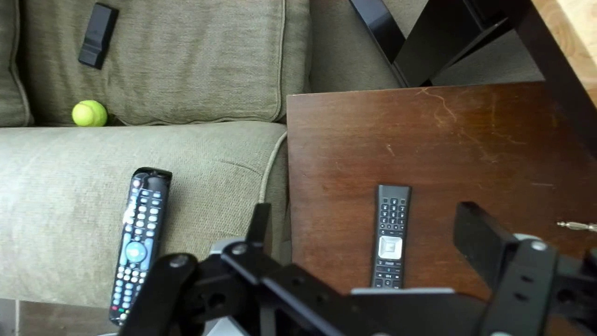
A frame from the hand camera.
- camera proximity the tennis ball at (x=89, y=113) vs the spot at pixel (x=361, y=208): the spot at pixel (x=361, y=208)
- the spot at pixel (x=234, y=213) depth: 46 centimeters
- measured depth of the spot at pixel (x=357, y=43): 108 centimeters
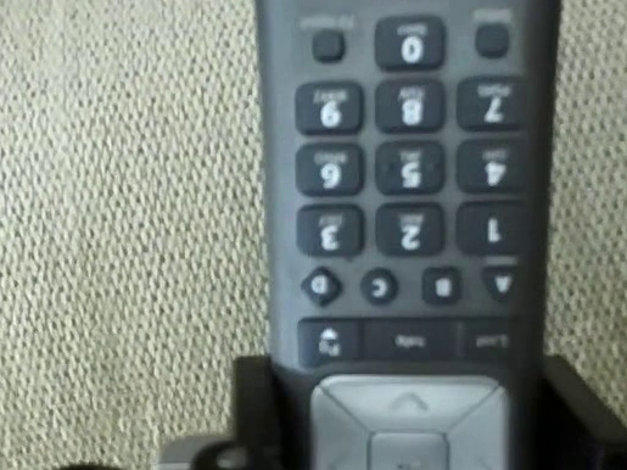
- camera proximity the spot at pixel (x=85, y=33) vs the grey-black remote control at (x=408, y=182): the grey-black remote control at (x=408, y=182)
- the spot at pixel (x=414, y=39) depth: 14 centimeters
- measured depth of the spot at pixel (x=468, y=437): 15 centimeters
